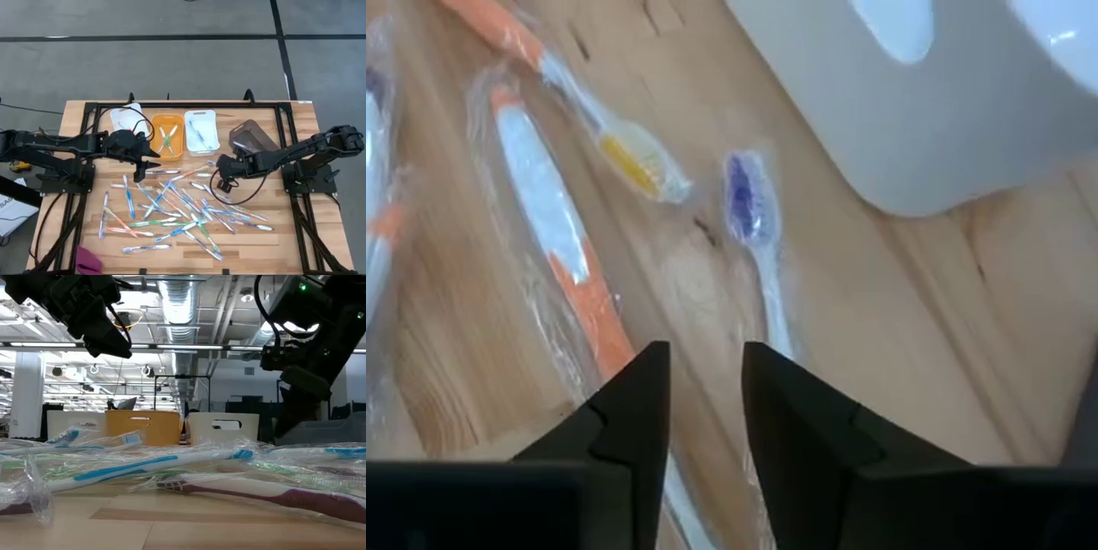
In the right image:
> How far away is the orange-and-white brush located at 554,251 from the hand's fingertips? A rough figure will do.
6 centimetres
